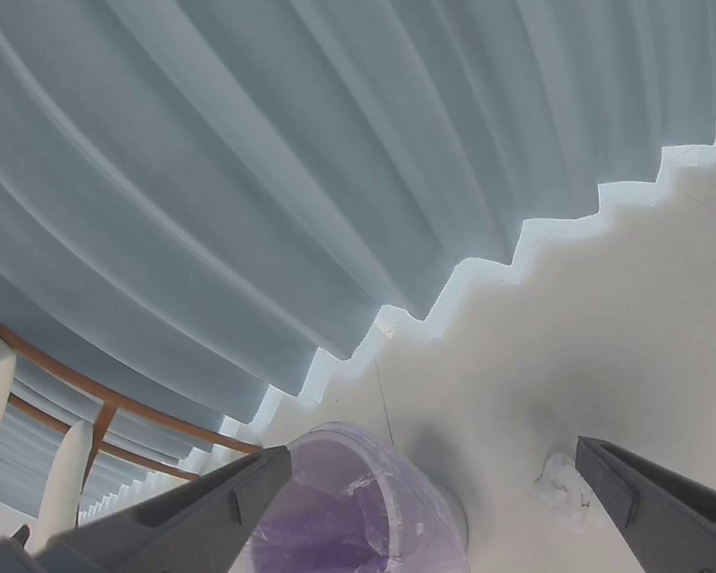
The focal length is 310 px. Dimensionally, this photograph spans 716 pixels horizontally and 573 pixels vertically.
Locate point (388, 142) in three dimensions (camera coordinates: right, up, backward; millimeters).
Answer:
(44, 244, -498)

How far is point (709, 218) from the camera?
0.34 m

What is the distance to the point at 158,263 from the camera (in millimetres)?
558

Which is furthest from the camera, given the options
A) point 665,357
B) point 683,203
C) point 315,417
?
point 315,417

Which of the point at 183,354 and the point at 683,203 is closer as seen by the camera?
the point at 683,203

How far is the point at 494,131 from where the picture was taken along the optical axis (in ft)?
1.59

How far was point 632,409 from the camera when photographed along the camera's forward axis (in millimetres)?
305

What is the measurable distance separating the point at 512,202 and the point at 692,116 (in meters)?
0.49

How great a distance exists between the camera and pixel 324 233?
584 millimetres

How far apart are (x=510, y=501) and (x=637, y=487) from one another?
43.1 cm

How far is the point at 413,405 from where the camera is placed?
1.856 feet

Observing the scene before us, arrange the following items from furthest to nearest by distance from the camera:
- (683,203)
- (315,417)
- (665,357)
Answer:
(315,417) > (683,203) > (665,357)

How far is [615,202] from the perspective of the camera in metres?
0.51

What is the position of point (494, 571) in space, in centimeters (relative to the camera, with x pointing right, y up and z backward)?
(16.7, -40.6, -30.5)

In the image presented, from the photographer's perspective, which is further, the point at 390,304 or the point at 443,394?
the point at 390,304

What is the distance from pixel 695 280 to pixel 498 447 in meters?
0.45

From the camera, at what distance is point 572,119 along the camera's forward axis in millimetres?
386

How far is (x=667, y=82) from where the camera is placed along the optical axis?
356 millimetres

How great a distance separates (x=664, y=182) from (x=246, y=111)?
2.645ft

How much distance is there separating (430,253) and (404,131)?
0.25 metres

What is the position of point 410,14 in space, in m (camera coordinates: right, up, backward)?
(0.047, 0.353, -0.323)

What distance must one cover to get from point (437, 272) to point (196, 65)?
0.54 meters

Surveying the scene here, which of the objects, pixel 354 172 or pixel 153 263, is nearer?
pixel 354 172
